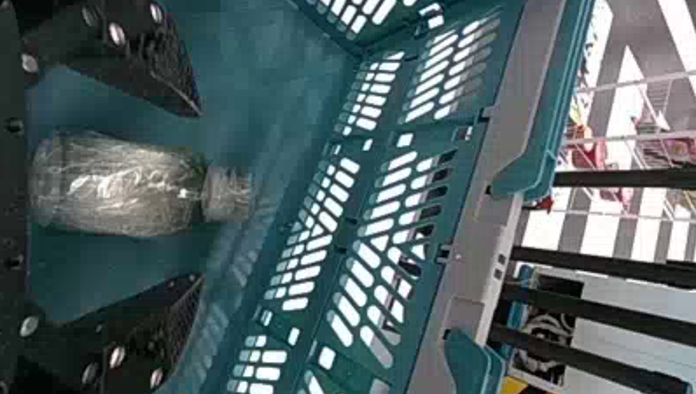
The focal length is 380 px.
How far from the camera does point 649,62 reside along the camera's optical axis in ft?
10.112

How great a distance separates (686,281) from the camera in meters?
1.075

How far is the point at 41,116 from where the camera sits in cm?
26.8

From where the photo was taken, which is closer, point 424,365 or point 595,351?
point 424,365

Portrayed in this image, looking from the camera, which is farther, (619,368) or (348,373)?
(619,368)

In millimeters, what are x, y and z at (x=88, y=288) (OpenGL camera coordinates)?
(-200, -70, -289)

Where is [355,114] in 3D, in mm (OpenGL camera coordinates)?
(8, 82, -380)

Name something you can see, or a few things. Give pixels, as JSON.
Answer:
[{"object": "clear bottle", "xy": [116, 191]}]

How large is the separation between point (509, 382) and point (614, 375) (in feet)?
2.571

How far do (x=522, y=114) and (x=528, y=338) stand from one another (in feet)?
4.353

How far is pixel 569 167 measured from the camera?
69.00 inches

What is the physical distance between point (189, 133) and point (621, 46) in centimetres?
342.5

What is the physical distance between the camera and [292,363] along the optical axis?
0.279 m

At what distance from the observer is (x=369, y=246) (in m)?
0.275

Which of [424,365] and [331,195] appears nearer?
[424,365]

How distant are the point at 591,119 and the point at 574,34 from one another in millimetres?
2804

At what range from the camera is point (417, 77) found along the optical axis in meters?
0.320

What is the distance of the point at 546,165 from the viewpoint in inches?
8.33
